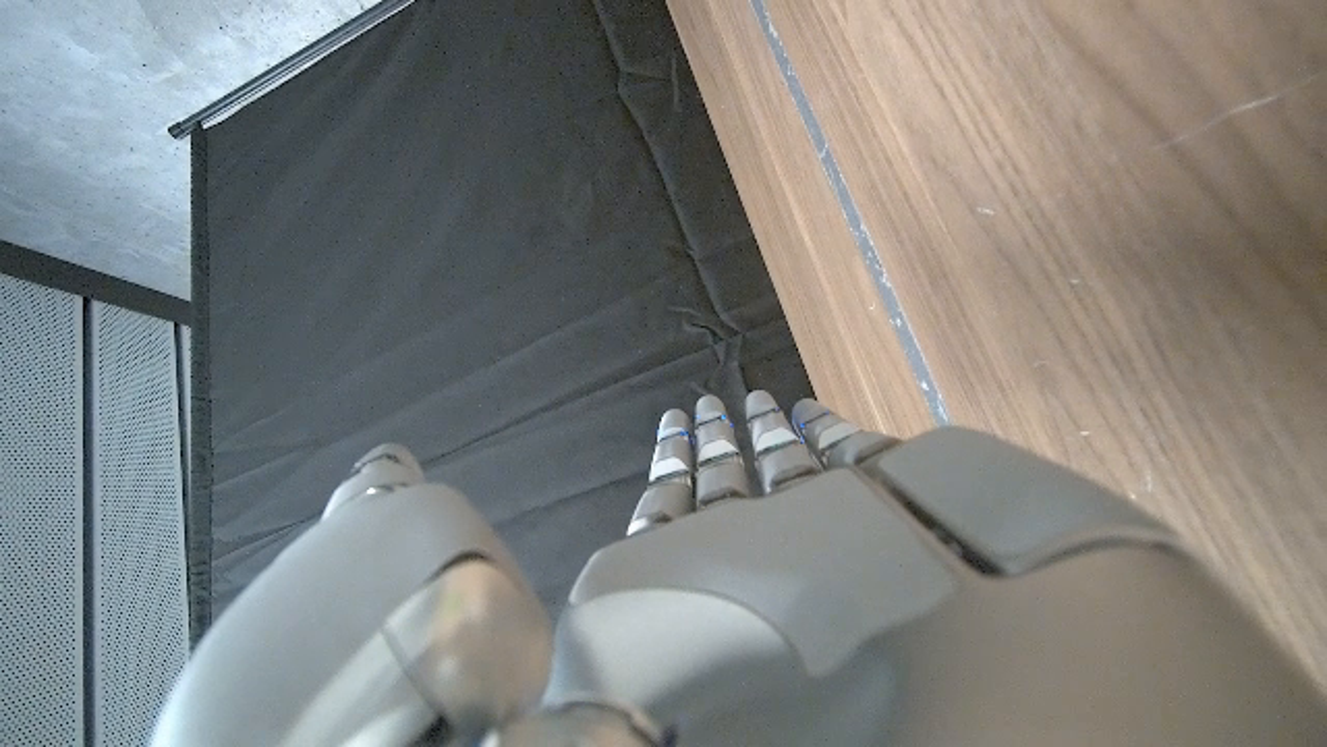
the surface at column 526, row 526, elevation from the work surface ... 366 mm
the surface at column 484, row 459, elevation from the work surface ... 404 mm
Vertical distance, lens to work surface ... 122 mm
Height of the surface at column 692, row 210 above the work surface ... 61 mm
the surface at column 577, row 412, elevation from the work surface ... 272 mm
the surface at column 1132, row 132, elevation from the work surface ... 0 mm
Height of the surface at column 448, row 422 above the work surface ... 445 mm
